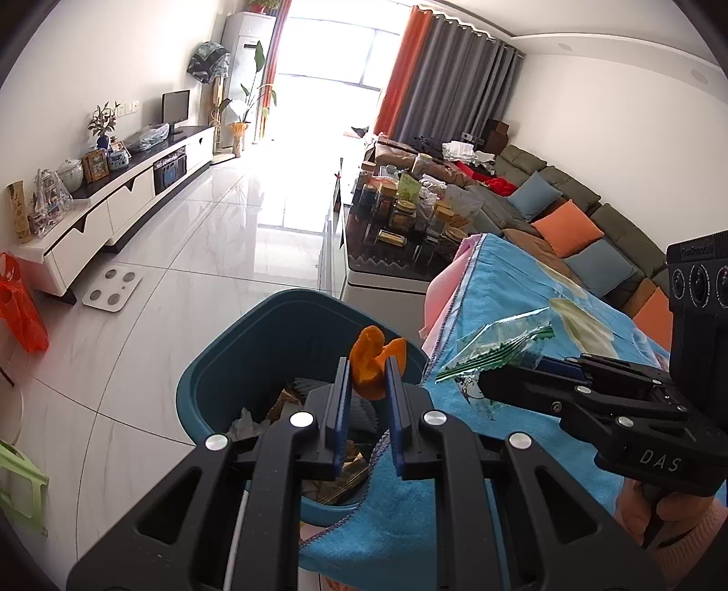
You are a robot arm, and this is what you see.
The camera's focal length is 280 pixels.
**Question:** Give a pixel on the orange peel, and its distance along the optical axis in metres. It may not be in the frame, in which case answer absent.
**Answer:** (371,362), 0.113 m

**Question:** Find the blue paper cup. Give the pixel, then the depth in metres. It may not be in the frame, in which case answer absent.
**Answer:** absent

